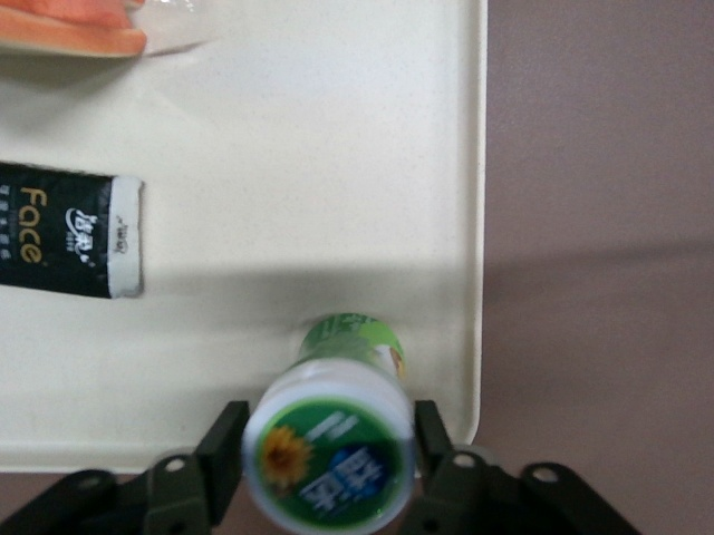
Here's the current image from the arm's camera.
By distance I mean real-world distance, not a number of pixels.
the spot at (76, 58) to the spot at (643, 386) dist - 12.2 inches.
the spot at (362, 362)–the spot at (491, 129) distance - 4.8 inches.
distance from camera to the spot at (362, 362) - 5.6 inches.
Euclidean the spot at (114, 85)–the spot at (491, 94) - 6.8 inches.
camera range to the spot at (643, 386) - 8.2 inches.
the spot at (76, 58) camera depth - 7.7 inches.
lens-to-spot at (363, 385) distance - 5.1 inches.
